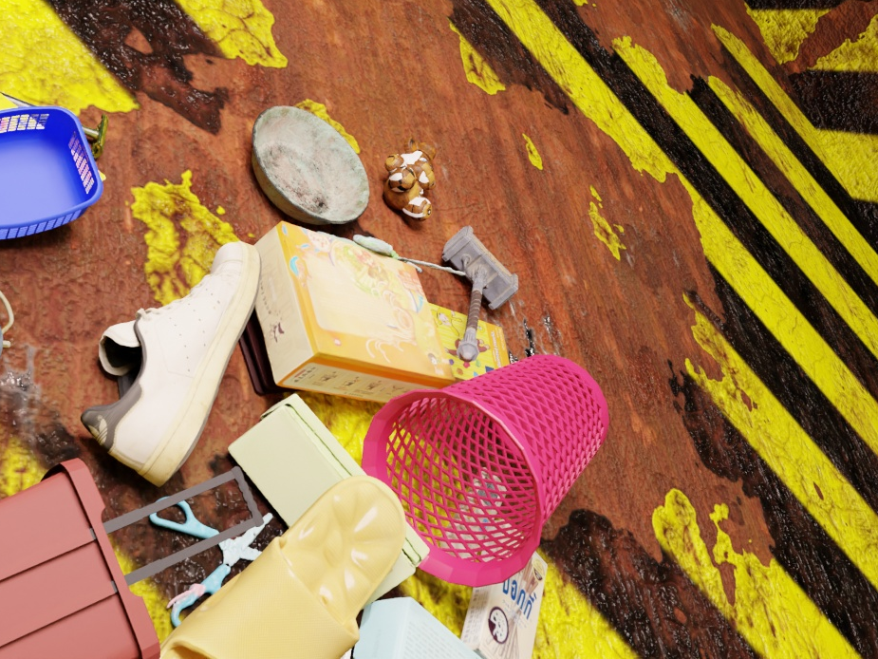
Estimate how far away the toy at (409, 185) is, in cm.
109.0
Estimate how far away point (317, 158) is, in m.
0.963
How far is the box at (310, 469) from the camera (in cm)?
76.7
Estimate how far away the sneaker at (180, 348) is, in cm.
73.6
